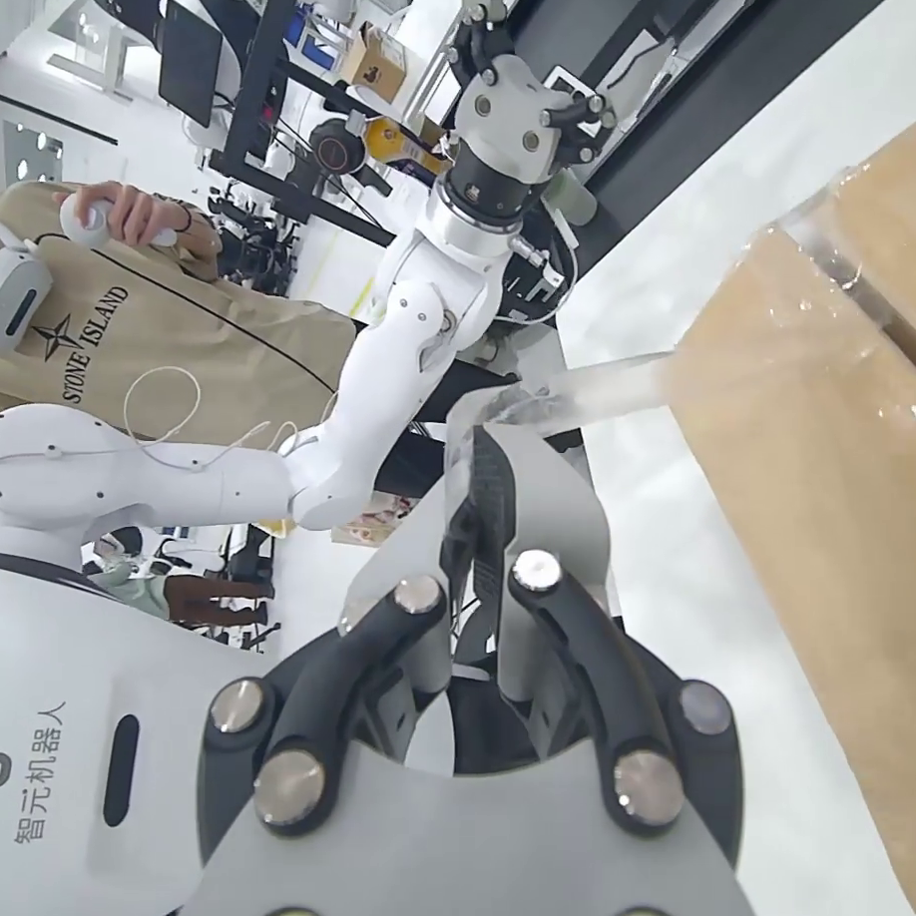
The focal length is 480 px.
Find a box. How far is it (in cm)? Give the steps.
Pixel: (375, 58)
Edges: (349, 49), (405, 75)
Size in pixels = √((405 - 349)² + (75 - 49)²) = 62 px
Physical size ≈ 21.4 cm
Depth = focal length · physical size / size in pixels = 480 · 21.4 / 62 = 165.7 cm
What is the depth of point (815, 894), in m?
0.316
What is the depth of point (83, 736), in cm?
28.2
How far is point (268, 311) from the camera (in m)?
0.869
